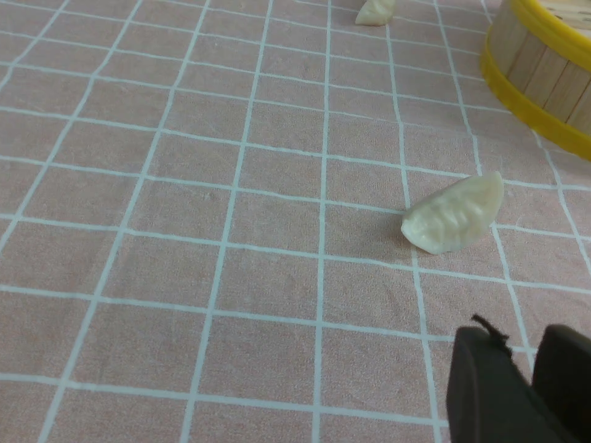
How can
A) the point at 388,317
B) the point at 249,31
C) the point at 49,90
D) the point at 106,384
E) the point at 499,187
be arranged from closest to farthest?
1. the point at 106,384
2. the point at 388,317
3. the point at 499,187
4. the point at 49,90
5. the point at 249,31

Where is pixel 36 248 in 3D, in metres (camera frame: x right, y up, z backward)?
(-0.115, -0.012, -0.249)

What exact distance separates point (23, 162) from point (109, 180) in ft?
0.146

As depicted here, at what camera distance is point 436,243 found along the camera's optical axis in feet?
0.942

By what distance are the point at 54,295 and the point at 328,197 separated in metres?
0.142

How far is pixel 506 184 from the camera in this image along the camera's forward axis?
329 mm

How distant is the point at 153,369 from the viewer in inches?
8.51

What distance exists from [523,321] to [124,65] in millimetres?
281

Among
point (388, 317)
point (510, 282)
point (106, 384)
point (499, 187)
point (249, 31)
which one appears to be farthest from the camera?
point (249, 31)

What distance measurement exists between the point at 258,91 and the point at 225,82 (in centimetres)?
2.3

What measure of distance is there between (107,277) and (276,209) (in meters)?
0.090

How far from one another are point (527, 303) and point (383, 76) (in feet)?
0.654

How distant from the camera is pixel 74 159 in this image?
0.959 ft

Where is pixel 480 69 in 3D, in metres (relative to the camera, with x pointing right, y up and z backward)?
(0.141, 0.116, -0.425)

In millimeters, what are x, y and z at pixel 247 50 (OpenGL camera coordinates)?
(-34, 121, -396)

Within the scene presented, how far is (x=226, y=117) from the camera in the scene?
1.106 feet

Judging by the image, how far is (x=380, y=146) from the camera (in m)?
0.339

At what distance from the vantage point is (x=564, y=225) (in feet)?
1.022

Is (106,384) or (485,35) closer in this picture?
(106,384)

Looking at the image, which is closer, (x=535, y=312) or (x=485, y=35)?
(x=535, y=312)

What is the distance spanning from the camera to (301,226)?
0.924 ft

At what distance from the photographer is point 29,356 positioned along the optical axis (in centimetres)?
21.3
